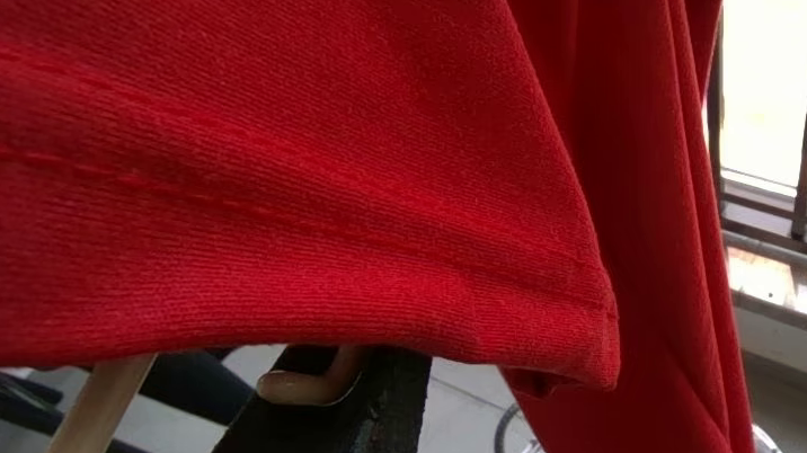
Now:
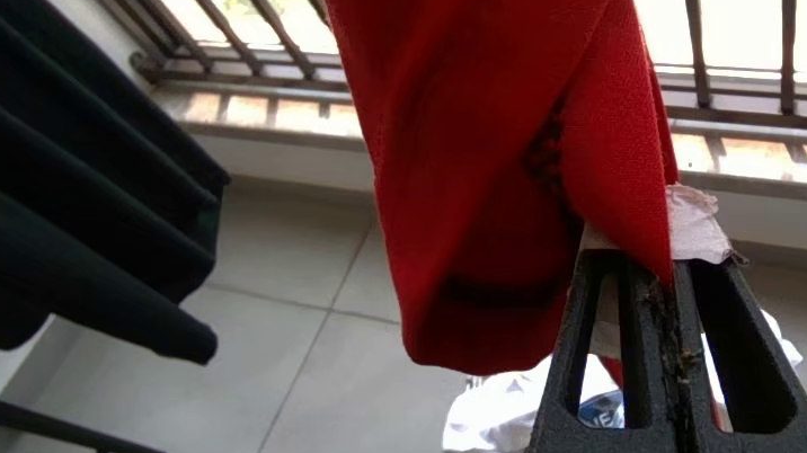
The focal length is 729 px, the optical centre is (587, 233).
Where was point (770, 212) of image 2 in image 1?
out of view
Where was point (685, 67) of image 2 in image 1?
[782, 188]
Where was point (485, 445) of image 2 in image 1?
out of view
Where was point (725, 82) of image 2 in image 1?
out of view
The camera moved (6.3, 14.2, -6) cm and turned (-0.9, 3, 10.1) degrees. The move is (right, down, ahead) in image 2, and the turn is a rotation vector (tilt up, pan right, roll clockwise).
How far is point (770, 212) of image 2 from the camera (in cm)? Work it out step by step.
Same point in image 1: out of view, so can't triangulate
Depth ≈ 119.0 cm
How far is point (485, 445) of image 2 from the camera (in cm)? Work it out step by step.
Same point in image 1: out of view, so can't triangulate
Depth ≈ 93.2 cm
